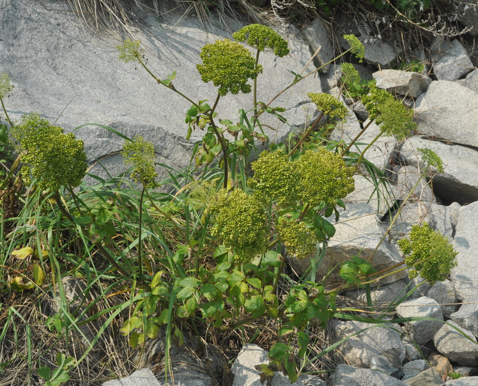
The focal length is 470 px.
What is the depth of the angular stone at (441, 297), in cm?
373.6
